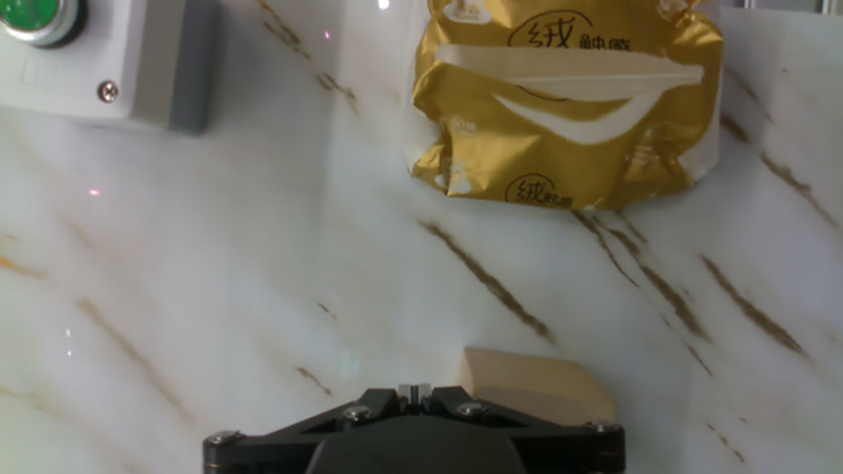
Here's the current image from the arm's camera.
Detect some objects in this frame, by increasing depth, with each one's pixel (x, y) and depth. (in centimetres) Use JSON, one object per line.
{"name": "gold tissue pack", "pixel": [564, 104], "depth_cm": 23.4}
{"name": "beige block", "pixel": [561, 393], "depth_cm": 24.6}

